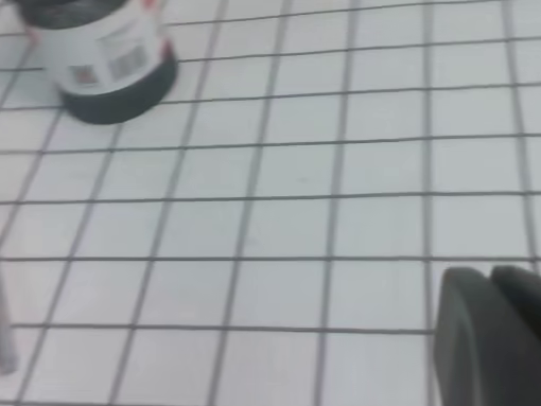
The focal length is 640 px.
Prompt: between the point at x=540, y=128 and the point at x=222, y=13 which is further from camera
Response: point at x=222, y=13

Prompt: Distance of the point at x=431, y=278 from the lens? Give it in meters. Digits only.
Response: 0.282

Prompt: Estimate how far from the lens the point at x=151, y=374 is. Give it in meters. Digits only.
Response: 0.271

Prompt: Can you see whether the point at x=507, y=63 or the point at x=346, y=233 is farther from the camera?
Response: point at x=507, y=63

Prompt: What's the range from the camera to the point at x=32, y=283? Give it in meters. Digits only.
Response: 0.309

